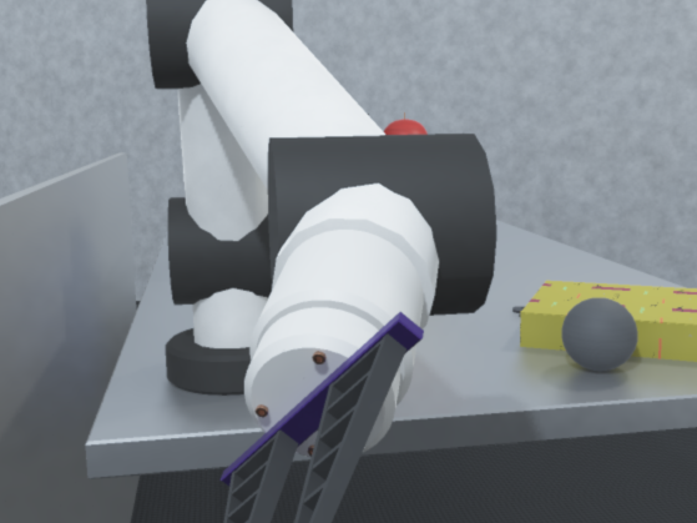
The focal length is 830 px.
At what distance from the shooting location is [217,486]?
218.3cm

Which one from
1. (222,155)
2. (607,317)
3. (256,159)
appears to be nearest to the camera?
(256,159)

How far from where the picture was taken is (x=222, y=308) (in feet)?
2.365

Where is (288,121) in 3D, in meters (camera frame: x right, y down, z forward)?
(-0.033, -0.078, 0.461)

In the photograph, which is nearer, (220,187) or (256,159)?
(256,159)

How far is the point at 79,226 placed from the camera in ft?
4.721

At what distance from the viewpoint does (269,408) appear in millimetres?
306

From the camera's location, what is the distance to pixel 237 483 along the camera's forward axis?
30.8 cm

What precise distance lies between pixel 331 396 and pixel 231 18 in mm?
361

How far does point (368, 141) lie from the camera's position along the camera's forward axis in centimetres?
41.1

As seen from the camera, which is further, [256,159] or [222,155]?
[222,155]

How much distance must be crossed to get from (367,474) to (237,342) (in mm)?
1597

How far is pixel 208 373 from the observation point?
0.705m

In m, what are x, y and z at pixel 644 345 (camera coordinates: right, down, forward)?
(0.283, 0.080, 0.795)

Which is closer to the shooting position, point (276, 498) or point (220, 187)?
point (276, 498)

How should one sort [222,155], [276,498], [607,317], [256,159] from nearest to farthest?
[276,498] → [256,159] → [222,155] → [607,317]

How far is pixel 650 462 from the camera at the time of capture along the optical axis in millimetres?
2280

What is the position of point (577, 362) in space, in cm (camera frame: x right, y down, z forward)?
(20.8, 9.2, 75.2)

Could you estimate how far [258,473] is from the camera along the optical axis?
0.957 ft

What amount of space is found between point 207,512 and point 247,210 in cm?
152.2

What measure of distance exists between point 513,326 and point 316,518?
722mm

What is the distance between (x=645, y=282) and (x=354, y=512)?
3.711 ft

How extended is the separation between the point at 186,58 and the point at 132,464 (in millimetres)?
305
